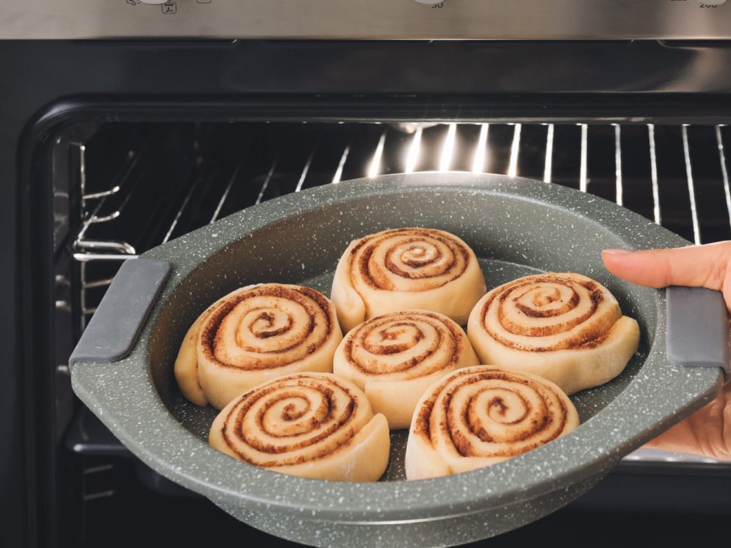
### Which is nearer to the camera, would you say: the cinnamon roll near (306, 428) or the wire oven rack near (602, 160)?
the cinnamon roll

### Distance of the pan handle grip near (122, 312) from the lens?
25.0 inches

### Length of the cinnamon roll near (306, 428) (longest side)?
3.0 inches

